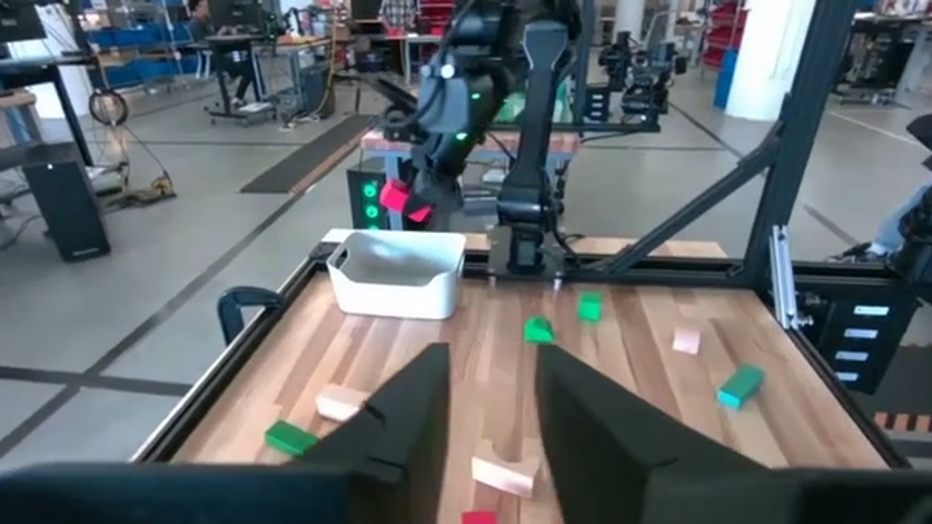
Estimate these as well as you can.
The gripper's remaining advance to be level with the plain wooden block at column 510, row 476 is twenty-eight centimetres.
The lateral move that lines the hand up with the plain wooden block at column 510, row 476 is four centimetres right.
